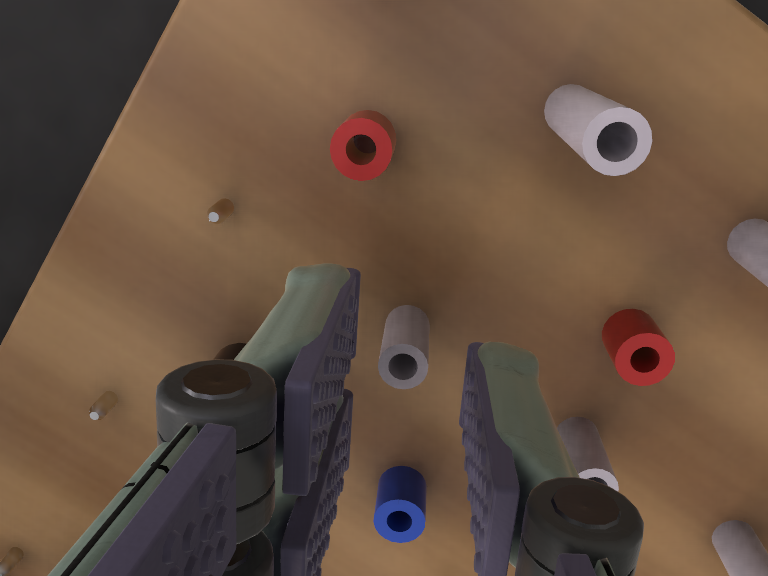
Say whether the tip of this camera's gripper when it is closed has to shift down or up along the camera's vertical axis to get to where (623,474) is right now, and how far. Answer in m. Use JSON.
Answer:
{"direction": "down", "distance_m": 0.022}

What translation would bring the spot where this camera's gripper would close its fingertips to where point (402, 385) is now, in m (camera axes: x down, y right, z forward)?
(-0.003, 0.000, 0.023)

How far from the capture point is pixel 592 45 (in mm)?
149

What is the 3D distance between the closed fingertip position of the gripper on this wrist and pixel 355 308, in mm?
22

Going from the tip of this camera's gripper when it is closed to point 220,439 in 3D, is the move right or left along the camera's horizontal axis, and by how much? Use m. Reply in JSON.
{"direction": "left", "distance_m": 0.022}

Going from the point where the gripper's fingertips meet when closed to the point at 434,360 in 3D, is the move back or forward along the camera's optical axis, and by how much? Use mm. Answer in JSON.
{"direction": "forward", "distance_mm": 44}

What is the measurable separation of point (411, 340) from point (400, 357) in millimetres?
12

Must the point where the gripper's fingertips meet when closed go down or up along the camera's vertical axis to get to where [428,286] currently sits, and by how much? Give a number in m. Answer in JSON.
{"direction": "up", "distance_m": 0.024}

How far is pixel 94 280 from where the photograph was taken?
17.4 centimetres

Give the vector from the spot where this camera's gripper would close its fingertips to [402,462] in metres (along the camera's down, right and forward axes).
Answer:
(0.020, 0.001, 0.055)

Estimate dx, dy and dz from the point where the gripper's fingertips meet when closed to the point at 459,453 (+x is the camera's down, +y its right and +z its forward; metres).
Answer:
(0.017, 0.015, 0.053)

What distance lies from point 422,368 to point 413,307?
22 mm

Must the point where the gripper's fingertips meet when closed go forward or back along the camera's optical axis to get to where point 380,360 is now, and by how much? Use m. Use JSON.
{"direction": "forward", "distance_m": 0.021}

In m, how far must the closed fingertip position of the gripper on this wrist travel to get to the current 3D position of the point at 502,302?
0.049

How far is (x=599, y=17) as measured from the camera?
0.147 m

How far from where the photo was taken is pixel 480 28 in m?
0.149

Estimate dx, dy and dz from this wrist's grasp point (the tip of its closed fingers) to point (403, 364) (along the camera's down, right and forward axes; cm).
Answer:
(-0.7, 0.0, 2.9)

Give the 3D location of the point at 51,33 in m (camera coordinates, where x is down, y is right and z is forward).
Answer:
(-0.057, -0.074, 0.163)

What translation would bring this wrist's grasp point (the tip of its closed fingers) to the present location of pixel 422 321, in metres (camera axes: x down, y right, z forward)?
(-0.016, 0.005, 0.035)
